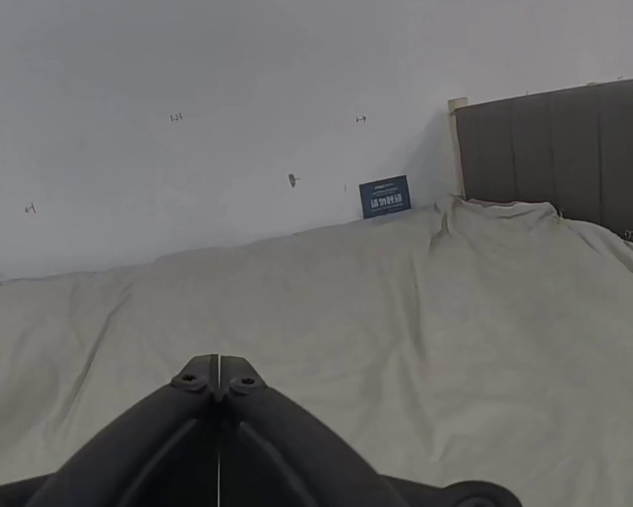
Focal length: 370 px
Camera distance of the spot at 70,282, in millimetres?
Approx. 965 millimetres
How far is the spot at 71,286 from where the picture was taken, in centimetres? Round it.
Approx. 92 centimetres
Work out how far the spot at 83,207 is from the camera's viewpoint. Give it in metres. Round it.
Approx. 1.12 metres
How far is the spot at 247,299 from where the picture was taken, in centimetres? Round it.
Approx. 74 centimetres
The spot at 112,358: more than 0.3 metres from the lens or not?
Yes
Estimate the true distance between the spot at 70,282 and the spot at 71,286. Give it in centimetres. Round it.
Approx. 5 centimetres
